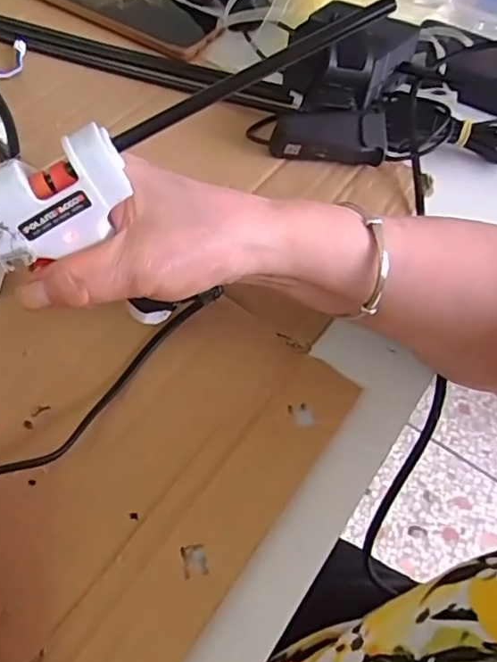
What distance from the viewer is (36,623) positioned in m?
0.23

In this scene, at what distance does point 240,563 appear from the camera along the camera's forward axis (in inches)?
10.33

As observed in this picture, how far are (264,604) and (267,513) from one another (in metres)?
0.04

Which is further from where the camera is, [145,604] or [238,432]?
[238,432]

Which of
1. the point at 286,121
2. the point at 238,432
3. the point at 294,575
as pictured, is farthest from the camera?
the point at 286,121

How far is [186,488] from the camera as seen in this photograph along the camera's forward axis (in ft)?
0.92

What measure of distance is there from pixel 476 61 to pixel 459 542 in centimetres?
91.2

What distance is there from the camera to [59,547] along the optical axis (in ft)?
0.82

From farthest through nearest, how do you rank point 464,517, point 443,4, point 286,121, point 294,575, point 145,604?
point 464,517 → point 443,4 → point 286,121 → point 294,575 → point 145,604

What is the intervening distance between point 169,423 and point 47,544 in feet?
0.27

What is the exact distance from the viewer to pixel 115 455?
277 mm

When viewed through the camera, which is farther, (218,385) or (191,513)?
(218,385)

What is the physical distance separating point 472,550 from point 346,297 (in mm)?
998

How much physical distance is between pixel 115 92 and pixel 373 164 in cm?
20.3

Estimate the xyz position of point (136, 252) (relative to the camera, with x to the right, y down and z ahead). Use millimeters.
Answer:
(-46, -32, 226)

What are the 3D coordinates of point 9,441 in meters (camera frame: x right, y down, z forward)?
(-0.119, 0.055, 0.270)

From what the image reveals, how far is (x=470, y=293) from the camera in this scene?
306mm

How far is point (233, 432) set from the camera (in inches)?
11.94

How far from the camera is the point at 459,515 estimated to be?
3.847 ft

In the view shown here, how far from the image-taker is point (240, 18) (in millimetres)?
478

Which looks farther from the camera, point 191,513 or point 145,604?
point 191,513

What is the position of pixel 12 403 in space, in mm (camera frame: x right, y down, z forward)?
(-122, 38, 281)

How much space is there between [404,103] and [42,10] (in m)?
0.31
